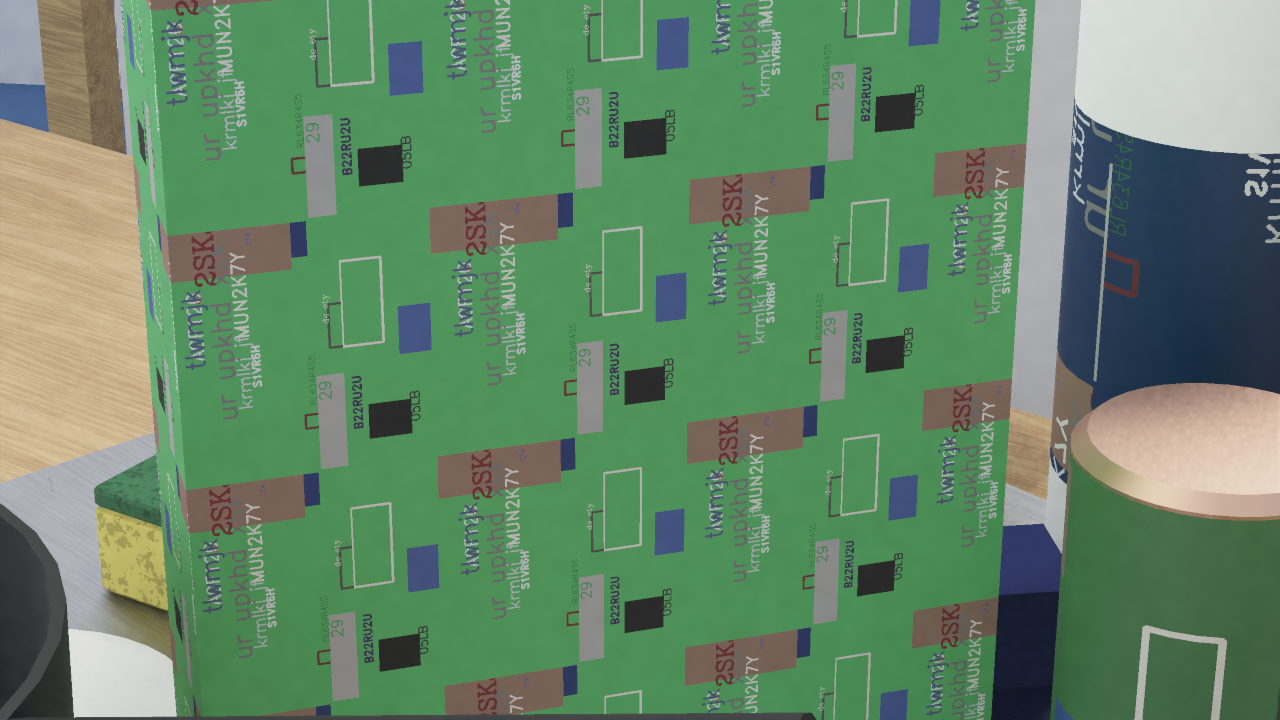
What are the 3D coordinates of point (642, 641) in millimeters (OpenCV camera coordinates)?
(1, 70, 665)

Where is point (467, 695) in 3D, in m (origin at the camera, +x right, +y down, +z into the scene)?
(-0.042, 0.082, 0.655)

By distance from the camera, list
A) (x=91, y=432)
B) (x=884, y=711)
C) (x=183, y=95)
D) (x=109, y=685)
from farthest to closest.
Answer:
(x=91, y=432)
(x=109, y=685)
(x=884, y=711)
(x=183, y=95)

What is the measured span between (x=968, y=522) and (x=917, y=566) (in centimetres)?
1.7

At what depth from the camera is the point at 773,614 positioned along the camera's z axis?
26.55 inches

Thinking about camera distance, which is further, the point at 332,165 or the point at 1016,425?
the point at 1016,425

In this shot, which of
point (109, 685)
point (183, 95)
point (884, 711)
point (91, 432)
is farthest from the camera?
point (91, 432)

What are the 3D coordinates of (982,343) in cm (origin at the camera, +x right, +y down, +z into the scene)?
(8.5, -0.4, 66.3)

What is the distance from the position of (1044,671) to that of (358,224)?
10.87 inches

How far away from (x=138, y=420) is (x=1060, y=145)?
0.439m

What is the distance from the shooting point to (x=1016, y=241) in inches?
25.78

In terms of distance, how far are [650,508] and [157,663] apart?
19.6cm

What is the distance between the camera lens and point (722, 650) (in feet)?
2.210

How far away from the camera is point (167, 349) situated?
0.612 metres

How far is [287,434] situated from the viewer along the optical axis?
61.3 centimetres

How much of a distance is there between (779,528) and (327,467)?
11.8cm

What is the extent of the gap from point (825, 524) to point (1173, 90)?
164 millimetres

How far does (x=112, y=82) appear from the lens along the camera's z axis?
3.671 meters

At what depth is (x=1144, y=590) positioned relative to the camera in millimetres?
653

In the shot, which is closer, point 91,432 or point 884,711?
point 884,711

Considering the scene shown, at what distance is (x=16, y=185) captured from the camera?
116.7 cm

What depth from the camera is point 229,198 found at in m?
0.587
